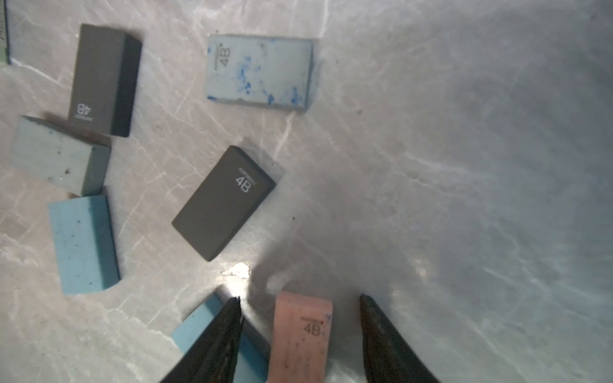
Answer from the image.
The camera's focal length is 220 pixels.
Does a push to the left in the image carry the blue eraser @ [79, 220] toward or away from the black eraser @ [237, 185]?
Away from.

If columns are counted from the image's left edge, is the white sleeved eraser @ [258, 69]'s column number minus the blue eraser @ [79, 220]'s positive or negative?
Positive.

